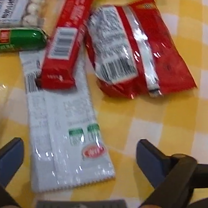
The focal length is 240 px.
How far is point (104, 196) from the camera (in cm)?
16.8
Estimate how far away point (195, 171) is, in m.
0.08
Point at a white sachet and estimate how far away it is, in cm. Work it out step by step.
Position in the image: (65, 135)
Opposite edges: (28, 123), (96, 117)
Span in the image = √((96 − 28)² + (123 − 117)²) = 68 px
Physical span ≈ 5.5 cm
Distance = focal length × physical span / span in the image = 240 × 5.5 / 68 = 19.4 cm
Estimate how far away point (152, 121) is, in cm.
19.2
